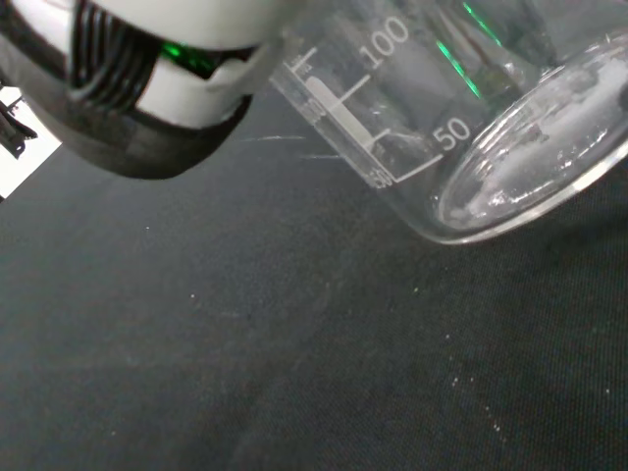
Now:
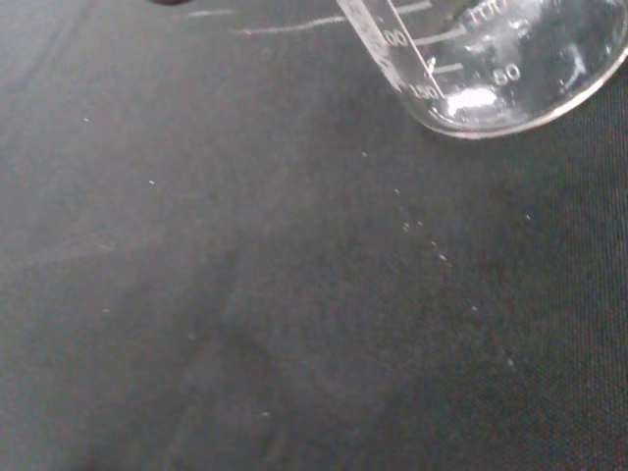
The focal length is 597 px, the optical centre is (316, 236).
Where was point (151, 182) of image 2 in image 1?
[192, 296]
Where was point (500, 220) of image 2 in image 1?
[572, 391]
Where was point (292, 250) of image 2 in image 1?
[321, 391]
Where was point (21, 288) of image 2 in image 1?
[45, 393]
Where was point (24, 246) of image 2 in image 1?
[60, 347]
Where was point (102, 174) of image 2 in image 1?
[150, 281]
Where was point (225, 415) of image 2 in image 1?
out of view
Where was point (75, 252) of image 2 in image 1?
[104, 360]
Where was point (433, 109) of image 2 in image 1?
moved
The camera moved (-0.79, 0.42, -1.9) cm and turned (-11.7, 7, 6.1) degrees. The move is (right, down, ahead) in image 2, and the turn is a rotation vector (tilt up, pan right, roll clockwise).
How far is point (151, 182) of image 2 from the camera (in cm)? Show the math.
In image 1: (192, 296)
Lens distortion: small
Corrected for the turn = (192, 296) rotated by (11.7, -7, -6.1) degrees = (115, 191)
Disparity in x = 115 - 151 = -36 px
Pixels from centre = 115 - 316 = -201 px
Depth = (focal length * move right - pixels from centre * move ahead) / disparity = (597 * (-0.79) - (-201) * (-1.9)) / (-36) = (-471.63 - 381.9) / (-36) = -853.53 / (-36) = 23.7 cm
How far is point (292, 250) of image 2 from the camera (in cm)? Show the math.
In image 1: (321, 391)
Lens distortion: small
Corrected for the turn = (321, 391) rotated by (11.7, -7, -6.1) degrees = (258, 269)
Disparity in x = 258 - 292 = -34 px
Pixels from centre = 258 - 316 = -58 px
Depth = (focal length * move right - pixels from centre * move ahead) / disparity = (597 * (-0.79) - (-58) * (-1.9)) / (-34) = (-471.63 - 110.2) / (-34) = -581.83 / (-34) = 17.1 cm
